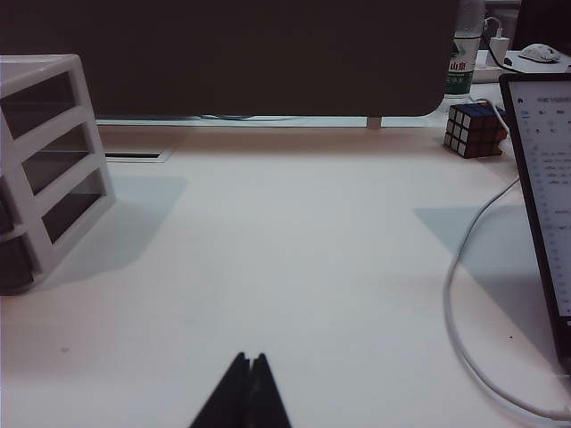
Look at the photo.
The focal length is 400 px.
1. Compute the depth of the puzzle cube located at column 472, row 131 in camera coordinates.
Maybe 55.2 cm.
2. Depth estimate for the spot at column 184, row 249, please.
Approximately 39.3 cm.
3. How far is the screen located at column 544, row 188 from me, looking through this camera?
29.4 cm from the camera.
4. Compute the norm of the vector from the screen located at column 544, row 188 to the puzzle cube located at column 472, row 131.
Close to 28.2 cm.
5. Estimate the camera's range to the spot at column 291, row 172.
I'd estimate 54.5 cm.
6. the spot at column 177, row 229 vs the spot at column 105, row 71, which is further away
The spot at column 105, row 71 is more distant.
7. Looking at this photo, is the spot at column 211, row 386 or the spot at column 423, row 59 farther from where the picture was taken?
I'd go with the spot at column 423, row 59.
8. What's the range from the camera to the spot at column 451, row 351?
28.8 cm, roughly.
